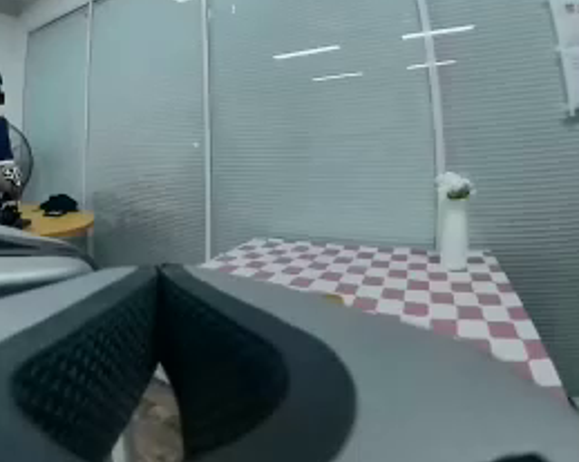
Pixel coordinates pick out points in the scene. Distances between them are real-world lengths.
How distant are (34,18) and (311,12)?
2.713 metres

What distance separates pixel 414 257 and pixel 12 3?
3.893 metres

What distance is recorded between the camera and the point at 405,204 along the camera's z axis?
4.809ft

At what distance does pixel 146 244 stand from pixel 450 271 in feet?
5.246

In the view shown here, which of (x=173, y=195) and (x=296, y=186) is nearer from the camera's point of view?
(x=296, y=186)

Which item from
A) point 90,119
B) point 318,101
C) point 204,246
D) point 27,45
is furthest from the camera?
point 27,45

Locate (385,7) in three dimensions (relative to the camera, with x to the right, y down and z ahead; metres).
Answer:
(0.477, -0.898, 1.285)

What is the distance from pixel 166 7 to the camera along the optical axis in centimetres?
161.7

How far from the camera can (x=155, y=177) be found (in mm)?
1884

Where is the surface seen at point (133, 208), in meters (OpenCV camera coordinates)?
(-0.958, -0.098, 1.995)

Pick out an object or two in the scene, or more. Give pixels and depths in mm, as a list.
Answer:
- table [434,289]: 1076 mm

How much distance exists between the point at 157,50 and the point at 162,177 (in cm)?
79.0

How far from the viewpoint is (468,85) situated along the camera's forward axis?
1.275 metres

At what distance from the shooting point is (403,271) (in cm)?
123.4

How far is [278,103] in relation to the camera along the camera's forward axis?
1.547 meters

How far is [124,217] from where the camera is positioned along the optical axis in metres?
2.042

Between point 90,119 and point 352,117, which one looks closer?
point 352,117

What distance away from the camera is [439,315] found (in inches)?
35.68
